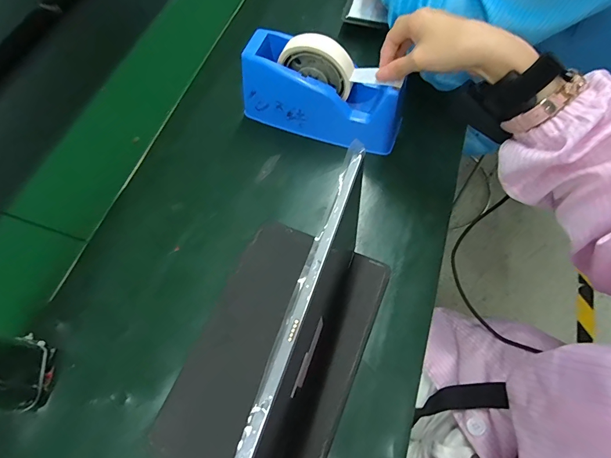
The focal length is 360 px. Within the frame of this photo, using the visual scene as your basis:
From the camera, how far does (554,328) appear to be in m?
1.076

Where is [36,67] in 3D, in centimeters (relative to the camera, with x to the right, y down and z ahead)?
(-40.9, -24.5, 54.3)

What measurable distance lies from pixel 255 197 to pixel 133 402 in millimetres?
246

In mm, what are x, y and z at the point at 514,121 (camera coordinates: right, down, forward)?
(190, -98, 324)

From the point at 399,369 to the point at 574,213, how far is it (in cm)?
21.5

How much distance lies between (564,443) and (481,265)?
981 mm

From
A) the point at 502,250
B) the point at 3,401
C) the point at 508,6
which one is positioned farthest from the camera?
the point at 502,250

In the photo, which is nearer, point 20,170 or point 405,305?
point 405,305

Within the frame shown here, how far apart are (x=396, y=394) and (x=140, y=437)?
0.240m

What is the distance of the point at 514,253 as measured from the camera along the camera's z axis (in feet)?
3.642

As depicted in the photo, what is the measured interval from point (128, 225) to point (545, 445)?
439 millimetres

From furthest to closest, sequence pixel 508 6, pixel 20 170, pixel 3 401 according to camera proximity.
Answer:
pixel 20 170
pixel 508 6
pixel 3 401

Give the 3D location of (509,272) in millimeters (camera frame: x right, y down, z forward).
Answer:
(646, 139, 1127)

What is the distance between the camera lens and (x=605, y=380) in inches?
8.51

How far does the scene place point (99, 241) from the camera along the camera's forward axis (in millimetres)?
406

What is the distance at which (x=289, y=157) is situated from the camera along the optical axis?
45.6 cm

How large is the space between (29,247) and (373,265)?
15.45 inches

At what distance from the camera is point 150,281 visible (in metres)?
0.389

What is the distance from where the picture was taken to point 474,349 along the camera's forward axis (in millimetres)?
470

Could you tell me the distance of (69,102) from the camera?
0.582 meters

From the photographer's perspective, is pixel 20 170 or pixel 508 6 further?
pixel 20 170

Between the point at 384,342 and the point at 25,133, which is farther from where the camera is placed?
the point at 25,133

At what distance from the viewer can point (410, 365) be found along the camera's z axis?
34.5cm
